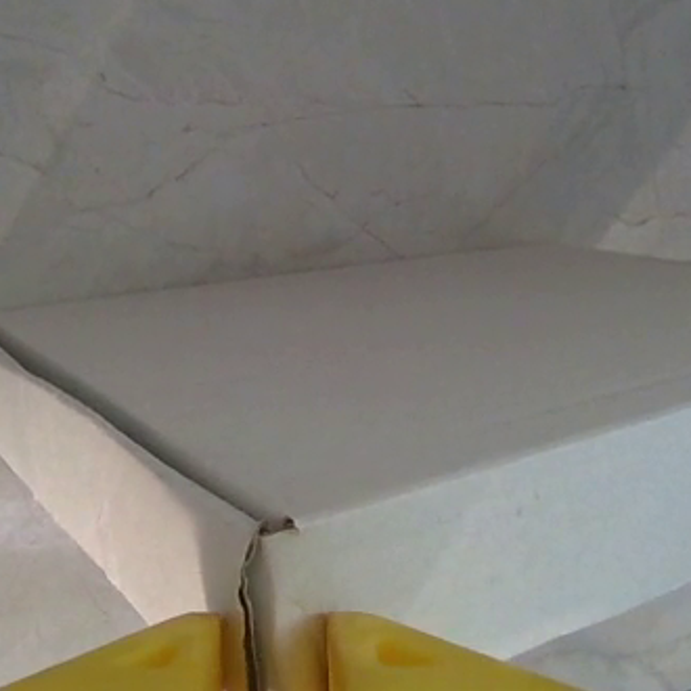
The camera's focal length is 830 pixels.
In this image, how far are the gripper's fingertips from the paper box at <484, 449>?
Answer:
0.04 meters
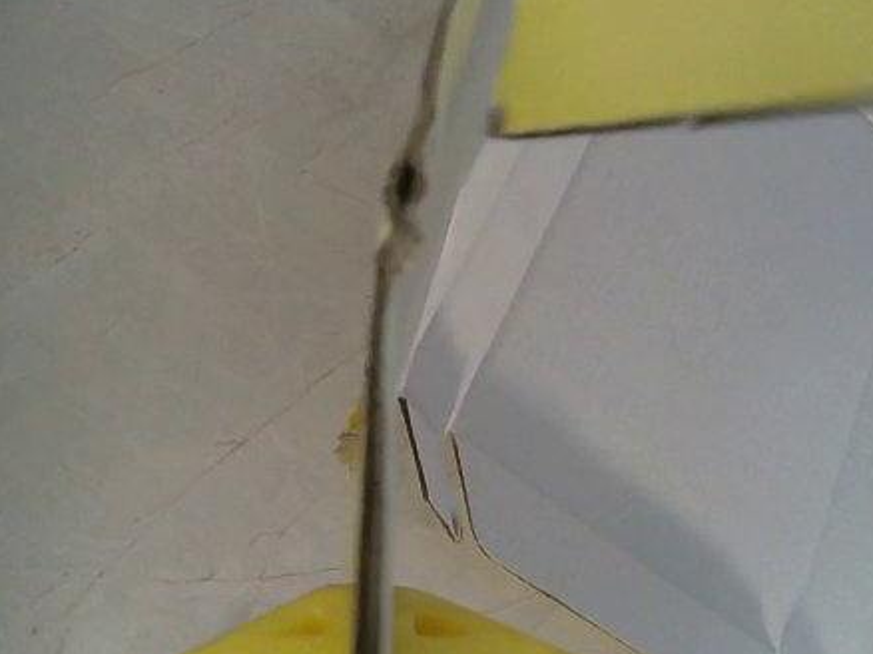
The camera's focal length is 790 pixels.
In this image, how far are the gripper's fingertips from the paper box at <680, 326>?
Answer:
0.20 meters
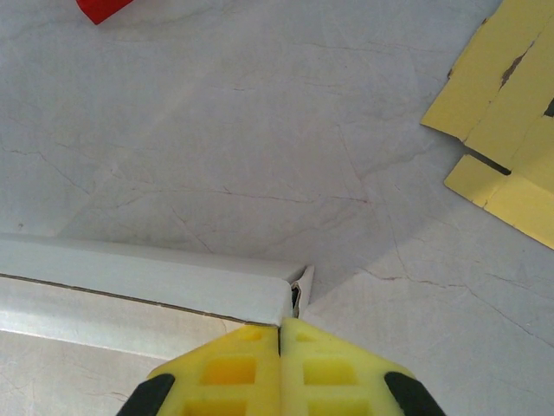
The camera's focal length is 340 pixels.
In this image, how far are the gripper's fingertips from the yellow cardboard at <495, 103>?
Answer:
0.21 meters
